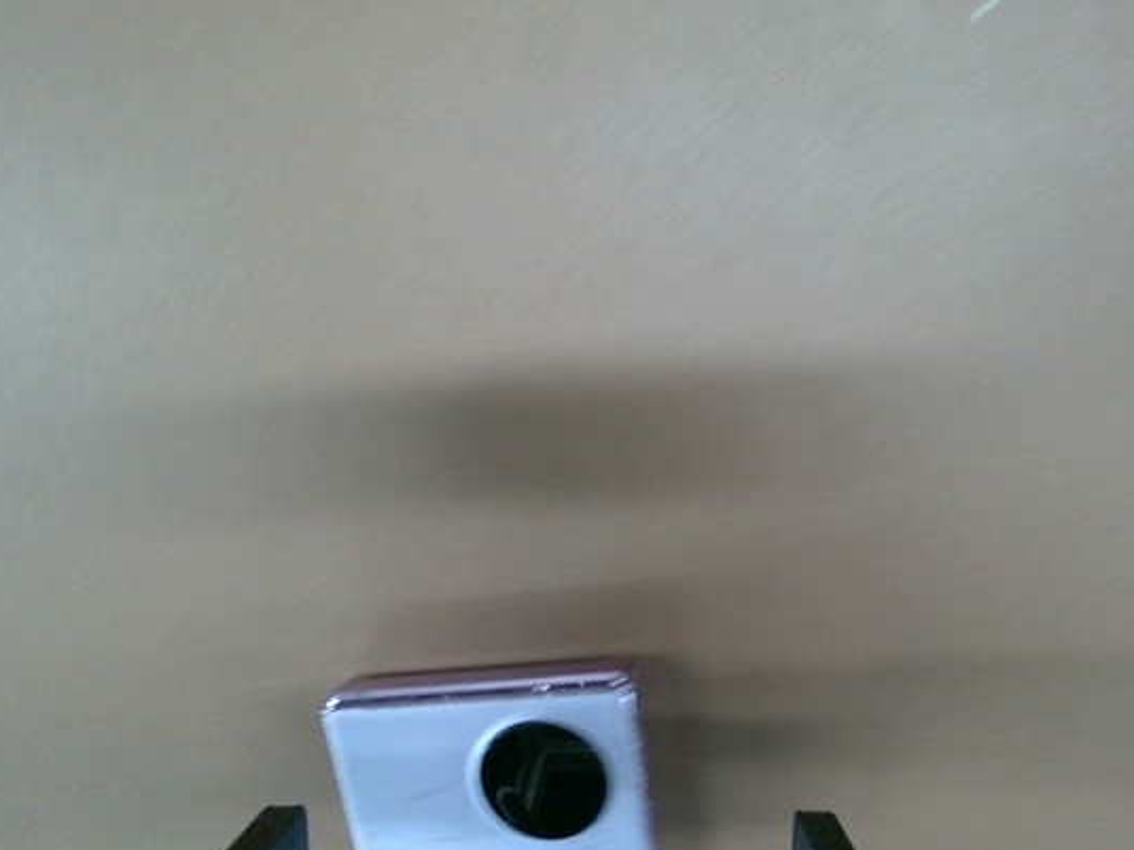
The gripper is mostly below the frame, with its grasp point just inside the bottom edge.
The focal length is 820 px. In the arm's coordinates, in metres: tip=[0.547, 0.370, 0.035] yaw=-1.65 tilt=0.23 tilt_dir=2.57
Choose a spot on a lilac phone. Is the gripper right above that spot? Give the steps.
Lilac phone: at (499, 823)
Spot straight below the gripper: (569, 764)
Gap right in the picture ≈ -0.017 m
Gap up in the picture ≈ -0.017 m
Picture right, in the arm's axes = (cos(yaw), sin(yaw)) = (cos(-1.65), sin(-1.65)) = (-0.079, -0.997)
Picture up, in the arm's axes = (-sin(yaw), cos(yaw)) = (0.997, -0.079)
Move = gap right × picture right + gap up × picture up = -0.017 × (-0.079, -0.997) + (-0.017) × (0.997, -0.079) = (-0.016, 0.018) m
New position = tip + move = (0.547, 0.370) + (-0.016, 0.018) = (0.531, 0.388) m
Length of the move = √((-0.016)² + 0.018²) = 0.024 m
Lined up (within 0.02 m)? 0.024 ≥ 0.02, so no
